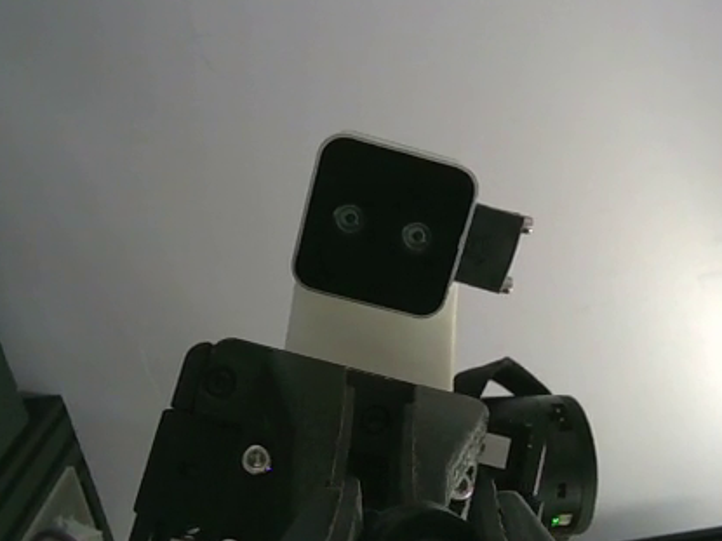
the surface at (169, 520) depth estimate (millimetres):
168
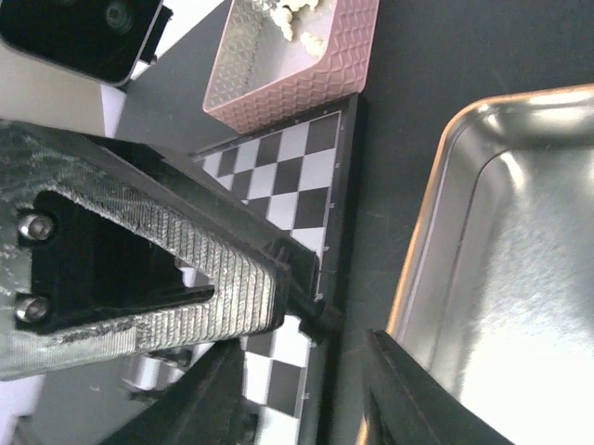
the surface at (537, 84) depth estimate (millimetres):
203
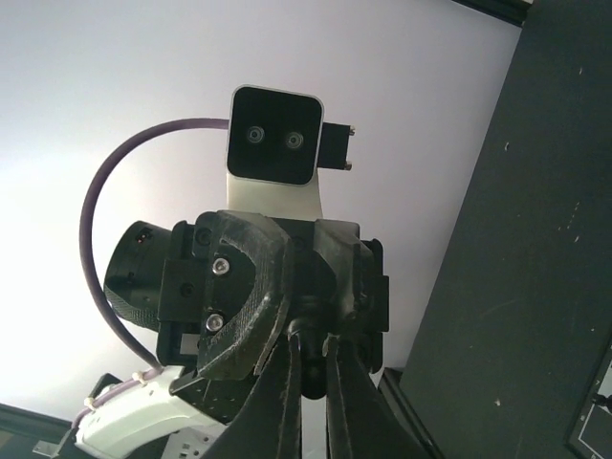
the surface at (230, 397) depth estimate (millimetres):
269
